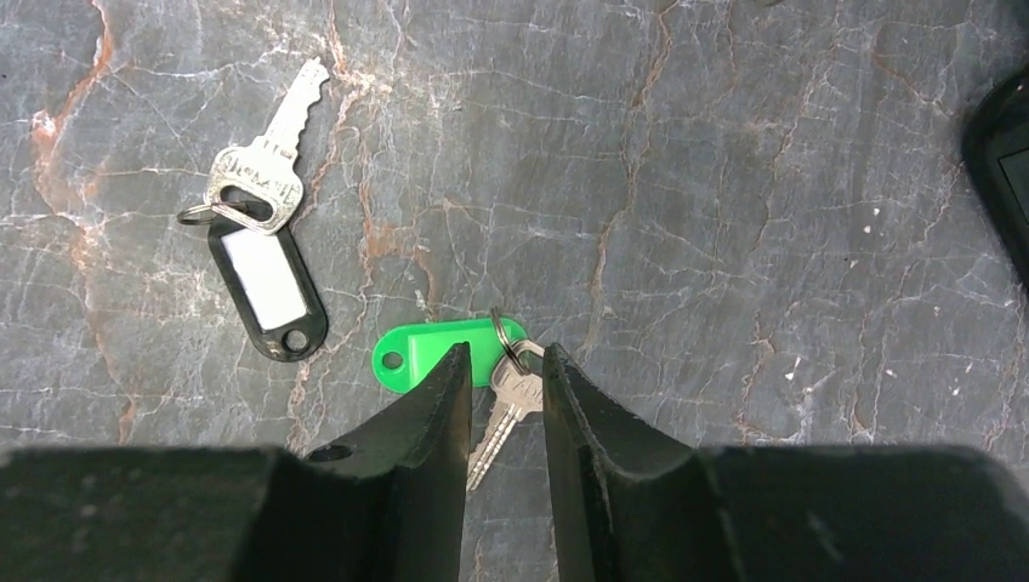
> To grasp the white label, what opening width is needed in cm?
1.4 cm
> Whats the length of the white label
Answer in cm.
2.9 cm
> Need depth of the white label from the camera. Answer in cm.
15.2 cm
